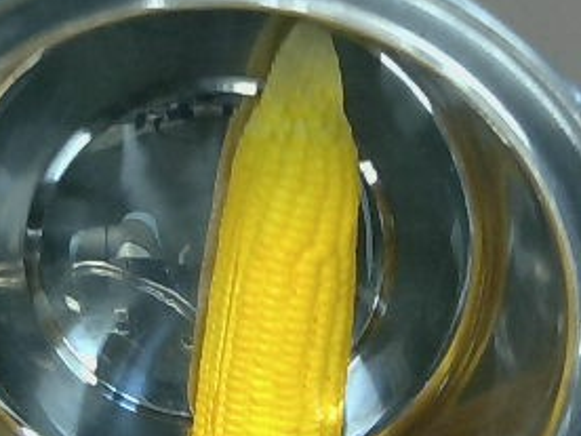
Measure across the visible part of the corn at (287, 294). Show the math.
Actual size: about 4.8 cm
Endpoints: (204, 286), (353, 302)
Apparent size = sqrt((353 - 204)^2 + (302 - 286)^2) = 150 px
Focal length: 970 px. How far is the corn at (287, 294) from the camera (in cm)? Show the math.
Depth = focal length * actual size / apparent size = 970 * 4.8 / 150 = 31.0 cm
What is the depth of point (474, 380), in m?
0.34
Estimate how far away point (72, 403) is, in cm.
35.9
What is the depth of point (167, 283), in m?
0.35
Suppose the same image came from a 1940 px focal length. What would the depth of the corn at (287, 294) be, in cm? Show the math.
Depth = focal length * actual size / apparent size = 1940 * 4.8 / 150 = 62.1 cm
